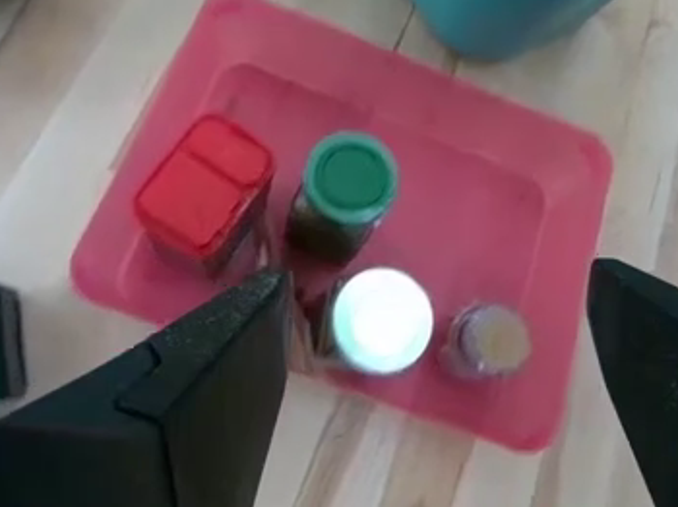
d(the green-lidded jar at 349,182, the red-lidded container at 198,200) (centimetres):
7.3
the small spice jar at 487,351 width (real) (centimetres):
4.5
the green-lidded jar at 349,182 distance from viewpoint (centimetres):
28.7
